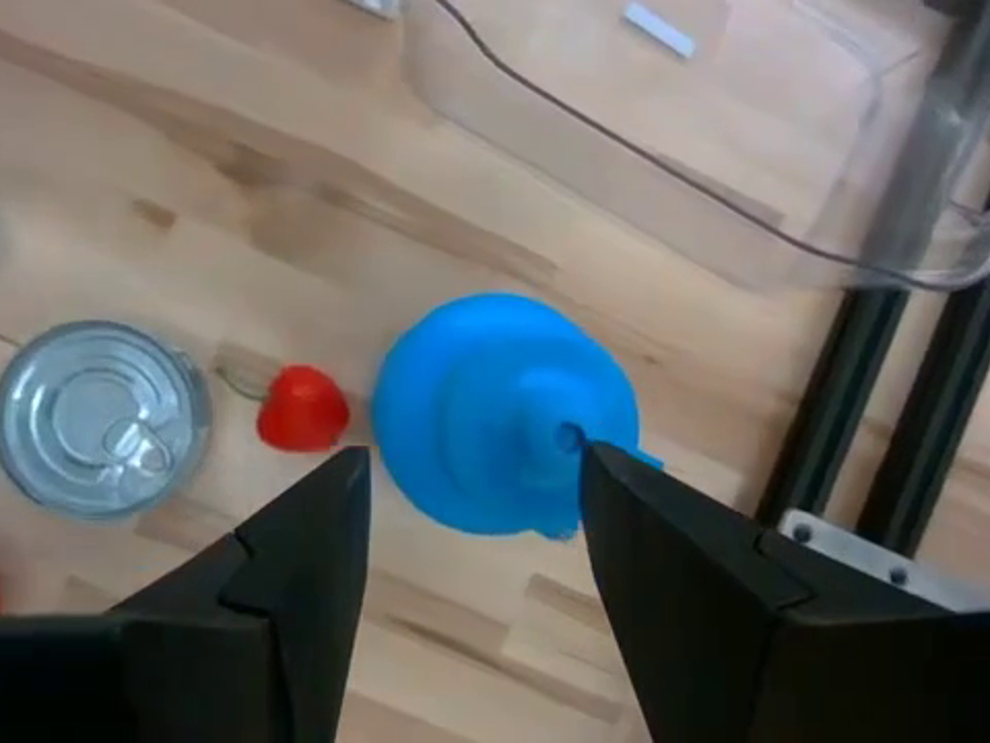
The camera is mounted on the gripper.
Q: Estimate how much forward motion is left before the fingertips draw even with the tin can. Answer in centimetres. Round it. Return JSON.
A: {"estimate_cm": 17}
Q: Is the tin can further left than the gripper is? Return JSON.
A: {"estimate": true}
Q: How far ahead along the tool axis is the small red strawberry at column 302, row 422 from the TCP? Answer in centimetres. Round it. Return JSON.
A: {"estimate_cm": 17}
Q: Which way should I jog the tool to line it up with the small red strawberry at column 302, row 422, left or right? Return JSON.
A: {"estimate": "left"}
